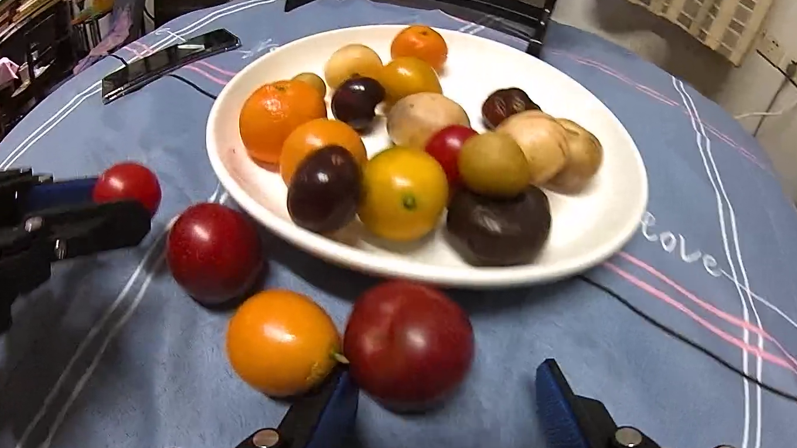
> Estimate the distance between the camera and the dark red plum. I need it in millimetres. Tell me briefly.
Looks like 97 mm.
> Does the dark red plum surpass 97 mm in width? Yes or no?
No
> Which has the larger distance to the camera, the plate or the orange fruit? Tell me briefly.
Looks like the plate.
